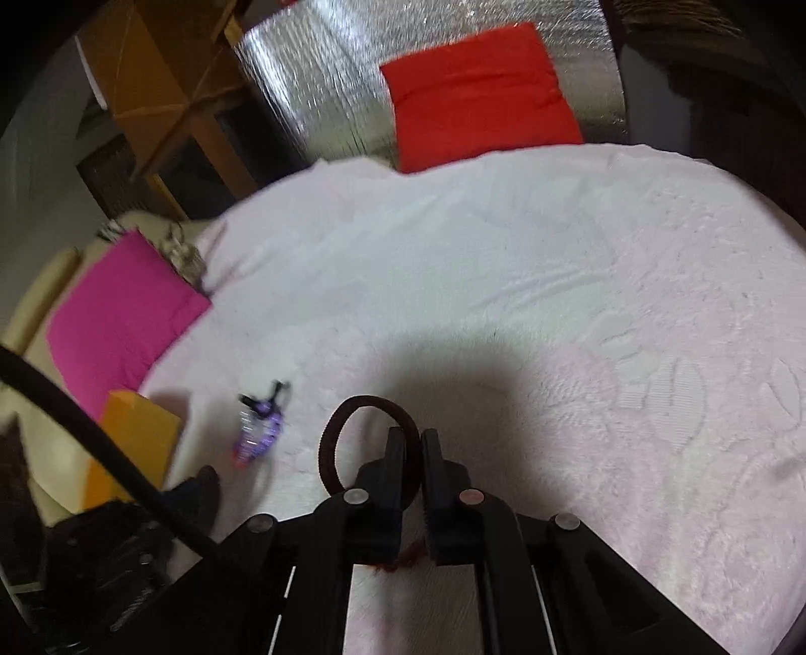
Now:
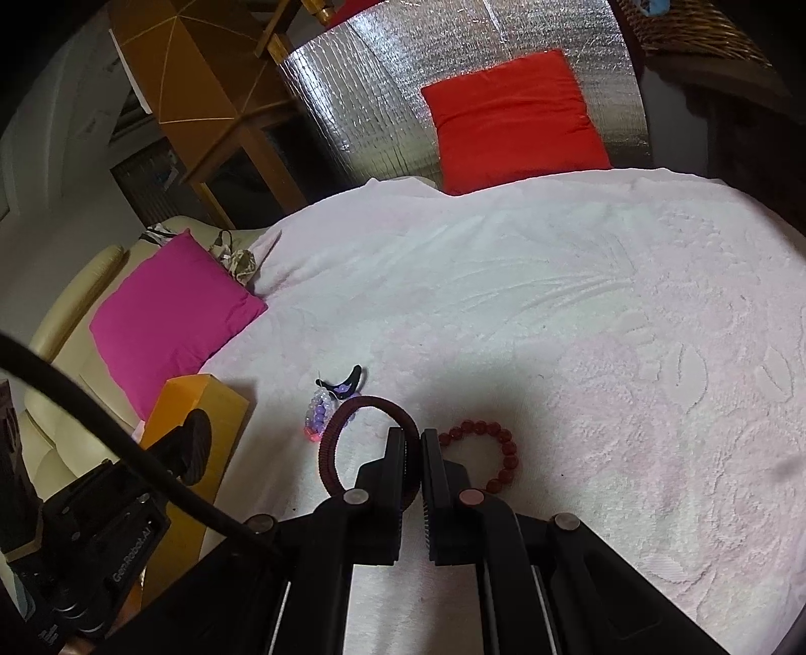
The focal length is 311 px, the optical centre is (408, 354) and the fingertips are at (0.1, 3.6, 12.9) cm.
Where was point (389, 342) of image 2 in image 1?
[314, 352]
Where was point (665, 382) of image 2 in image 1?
[652, 410]
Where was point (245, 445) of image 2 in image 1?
[179, 467]
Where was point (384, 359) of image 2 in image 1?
[308, 373]
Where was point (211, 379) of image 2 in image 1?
[137, 396]
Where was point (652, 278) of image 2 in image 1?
[636, 268]
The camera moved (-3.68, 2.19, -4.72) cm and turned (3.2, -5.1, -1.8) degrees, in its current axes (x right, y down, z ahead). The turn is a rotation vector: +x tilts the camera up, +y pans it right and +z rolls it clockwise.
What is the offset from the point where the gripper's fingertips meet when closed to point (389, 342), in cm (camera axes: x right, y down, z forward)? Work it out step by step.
Same point in image 1: (314, 352)
Lens distortion: small
With the camera's turn undone = (314, 352) rotated by (-3.2, 5.1, 1.8) degrees = (343, 367)
Disparity in x = 343 - 389 = -46 px
Pixels from centre = 343 - 408 = -65 px
Depth = (focal length * move right - pixels from centre * move ahead) / disparity = (311 * (-3.68) - (-65) * (-4.72)) / (-46) = (-1144.48 - 306.8) / (-46) = -1451.28 / (-46) = 31.5 cm
Right of the camera = (x - centre x) * depth / focal length = (389 - 408) * 31.5 / 311 = -1.9 cm
Down from the camera = (y - centre y) * depth / focal length = (342 - 354) * 31.5 / 311 = -1.2 cm
From the fingertips = (right, down, depth) - fingertips = (-1.9, -1.2, 31.5) - (0.1, 3.6, 12.9) = (-2.0, -4.8, 18.6) cm
Would closing now pinch that exact spot? no
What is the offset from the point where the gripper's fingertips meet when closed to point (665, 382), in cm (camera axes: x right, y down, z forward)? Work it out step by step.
Same point in image 1: (652, 410)
Lens distortion: too large to triangulate
Depth by eye ≈ 15.7 cm
Right of the camera ≈ 17.5 cm
Down from the camera ≈ 1.9 cm
From the fingertips = (right, down, depth) - fingertips = (17.5, 1.9, 15.7) - (0.1, 3.6, 12.9) = (17.4, -1.7, 2.8) cm
Would closing now pinch that exact spot? no
